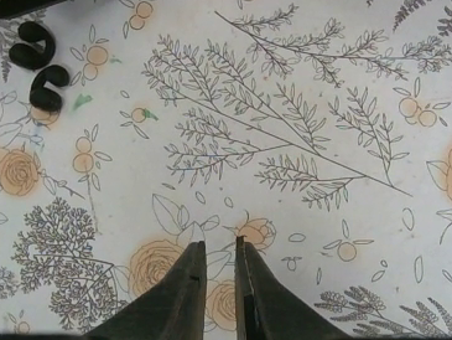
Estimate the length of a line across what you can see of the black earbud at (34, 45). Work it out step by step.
Physical size ≈ 2.7 cm
Edge pixels: (25, 68), (42, 26)
Size in pixels = √((42 - 25)² + (68 - 26)²) = 45 px
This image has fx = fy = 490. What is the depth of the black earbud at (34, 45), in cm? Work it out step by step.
Depth = focal length · physical size / size in pixels = 490 · 2.7 / 45 = 29.4 cm
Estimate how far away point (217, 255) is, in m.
0.257
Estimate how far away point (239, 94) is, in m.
0.256
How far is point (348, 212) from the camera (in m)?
0.243
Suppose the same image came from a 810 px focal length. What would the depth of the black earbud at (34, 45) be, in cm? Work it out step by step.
Depth = focal length · physical size / size in pixels = 810 · 2.7 / 45 = 48.6 cm
